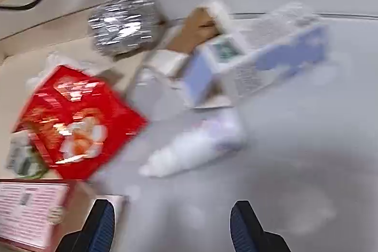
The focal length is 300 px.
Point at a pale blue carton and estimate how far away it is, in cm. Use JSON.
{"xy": [255, 61], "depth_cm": 20.7}
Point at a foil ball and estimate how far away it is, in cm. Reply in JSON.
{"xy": [125, 28], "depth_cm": 31.9}
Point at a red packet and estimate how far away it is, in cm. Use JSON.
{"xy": [77, 124], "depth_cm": 24.8}
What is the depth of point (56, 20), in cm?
44.9
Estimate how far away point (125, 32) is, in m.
0.32
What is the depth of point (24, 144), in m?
0.26
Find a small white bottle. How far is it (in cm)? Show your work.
Pixel: (197, 143)
Endpoints: (182, 131), (200, 166)
Size in pixels = √((200 - 182)² + (166 - 131)²) = 39 px
Physical size ≈ 2.9 cm
Distance = focal length · physical size / size in pixels = 300 · 2.9 / 39 = 22.3 cm
